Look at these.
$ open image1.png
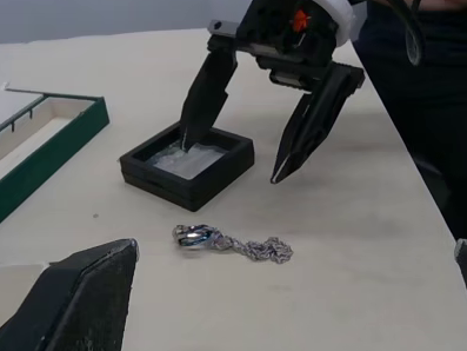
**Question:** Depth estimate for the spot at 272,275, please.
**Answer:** 24.4 centimetres

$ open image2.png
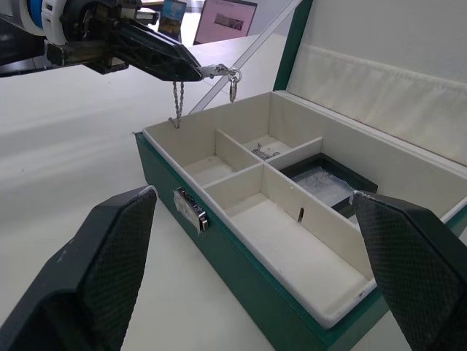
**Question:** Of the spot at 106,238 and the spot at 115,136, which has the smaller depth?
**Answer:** the spot at 106,238

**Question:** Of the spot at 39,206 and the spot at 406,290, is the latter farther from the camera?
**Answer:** no

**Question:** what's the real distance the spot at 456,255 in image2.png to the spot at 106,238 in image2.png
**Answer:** 7.7 centimetres

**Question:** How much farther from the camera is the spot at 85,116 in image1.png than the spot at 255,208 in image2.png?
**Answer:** 12.0 centimetres

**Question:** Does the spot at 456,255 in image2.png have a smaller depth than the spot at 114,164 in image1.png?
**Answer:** yes

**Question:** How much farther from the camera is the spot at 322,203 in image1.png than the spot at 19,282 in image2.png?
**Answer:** 8.5 centimetres

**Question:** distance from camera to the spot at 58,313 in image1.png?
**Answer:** 6.6 centimetres

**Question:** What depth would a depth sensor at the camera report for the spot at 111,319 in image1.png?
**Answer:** 8.5 centimetres

